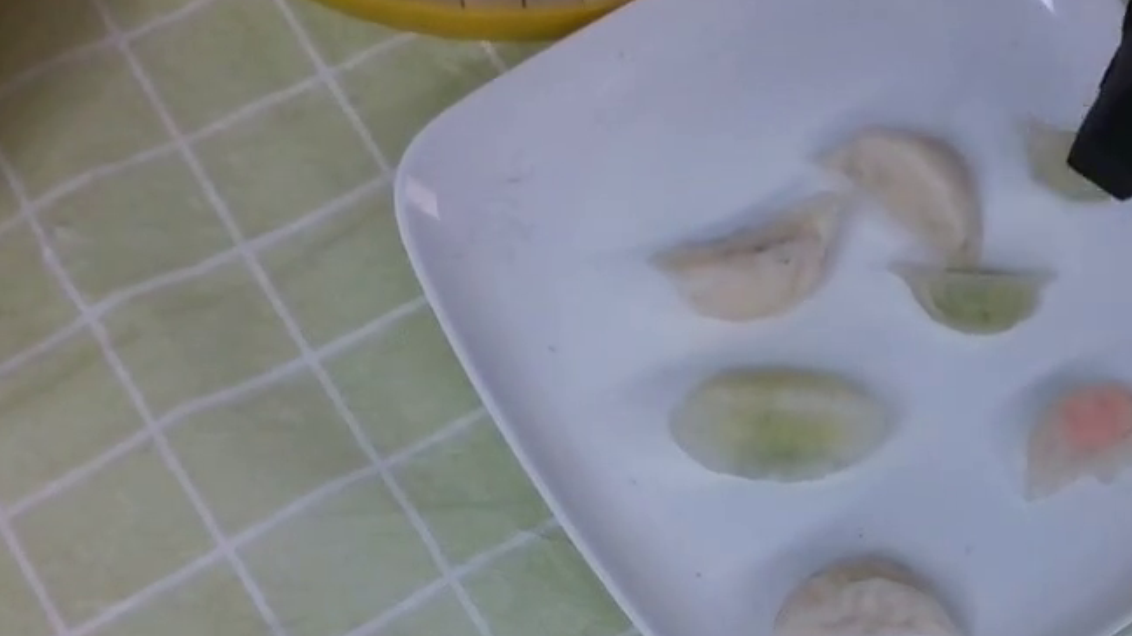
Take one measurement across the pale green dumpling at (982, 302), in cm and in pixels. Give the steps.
True span ≈ 3.7 cm
Edges: (915, 297), (1036, 306)
Span in pixels = √((1036 - 915)² + (306 - 297)²) = 121 px
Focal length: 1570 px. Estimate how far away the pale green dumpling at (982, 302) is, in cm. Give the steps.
Depth = focal length × true span / span in pixels = 1570 × 3.7 / 121 = 48.0 cm
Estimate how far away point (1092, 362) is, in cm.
48.1
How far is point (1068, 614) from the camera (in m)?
0.457
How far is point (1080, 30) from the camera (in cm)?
50.2
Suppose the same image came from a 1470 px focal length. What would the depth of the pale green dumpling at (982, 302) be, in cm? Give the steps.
Depth = focal length × true span / span in pixels = 1470 × 3.7 / 121 = 45.0 cm
